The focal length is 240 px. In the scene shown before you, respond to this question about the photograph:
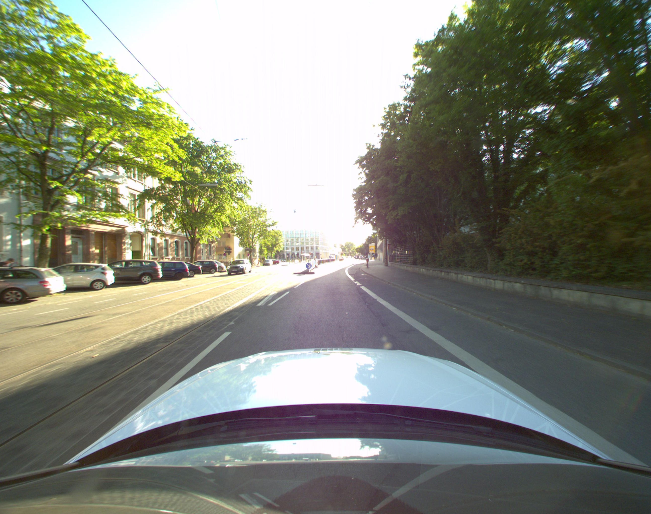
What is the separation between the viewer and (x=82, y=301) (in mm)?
10610

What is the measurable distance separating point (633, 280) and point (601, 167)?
10.7 feet

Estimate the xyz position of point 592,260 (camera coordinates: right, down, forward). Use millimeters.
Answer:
(6966, 122, 6471)

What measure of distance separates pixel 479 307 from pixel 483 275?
423 centimetres

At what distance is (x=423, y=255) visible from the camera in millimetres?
20747

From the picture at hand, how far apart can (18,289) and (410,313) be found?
15.0 meters

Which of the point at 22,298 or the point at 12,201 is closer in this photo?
the point at 22,298

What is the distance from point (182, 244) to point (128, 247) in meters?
9.26

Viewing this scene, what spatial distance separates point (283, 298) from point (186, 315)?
3.25 metres

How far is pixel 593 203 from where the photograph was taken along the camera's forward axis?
274 inches

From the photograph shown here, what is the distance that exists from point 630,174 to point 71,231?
27.9 m

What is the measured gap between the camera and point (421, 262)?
69.1 ft

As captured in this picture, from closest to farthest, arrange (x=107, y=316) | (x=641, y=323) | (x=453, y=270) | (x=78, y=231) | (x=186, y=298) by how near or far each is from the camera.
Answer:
(x=641, y=323), (x=107, y=316), (x=186, y=298), (x=453, y=270), (x=78, y=231)

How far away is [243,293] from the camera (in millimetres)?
10677

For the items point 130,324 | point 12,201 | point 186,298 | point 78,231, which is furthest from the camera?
point 78,231

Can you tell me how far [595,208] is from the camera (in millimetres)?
6687

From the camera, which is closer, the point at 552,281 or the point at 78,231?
the point at 552,281

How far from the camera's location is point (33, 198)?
50.6ft

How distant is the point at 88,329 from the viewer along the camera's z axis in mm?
5621

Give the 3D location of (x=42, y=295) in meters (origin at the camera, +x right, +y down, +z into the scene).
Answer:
(-12.00, 1.63, 10.16)

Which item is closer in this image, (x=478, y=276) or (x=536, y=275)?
(x=536, y=275)

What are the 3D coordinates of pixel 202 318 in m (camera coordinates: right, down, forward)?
(-3.30, 1.61, 6.28)

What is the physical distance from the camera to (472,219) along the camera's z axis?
36.6 ft
